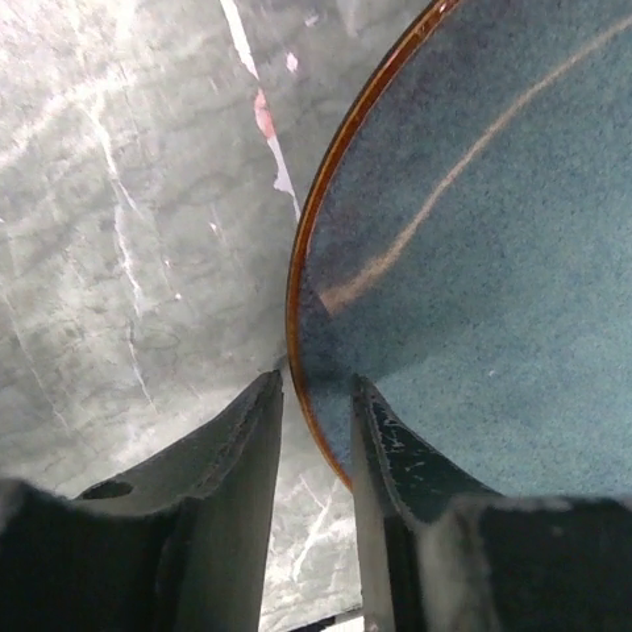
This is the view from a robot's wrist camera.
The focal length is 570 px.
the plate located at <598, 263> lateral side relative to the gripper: right
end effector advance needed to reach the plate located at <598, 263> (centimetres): 2.1
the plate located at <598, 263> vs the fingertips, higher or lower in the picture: higher
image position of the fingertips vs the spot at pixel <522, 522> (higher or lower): higher
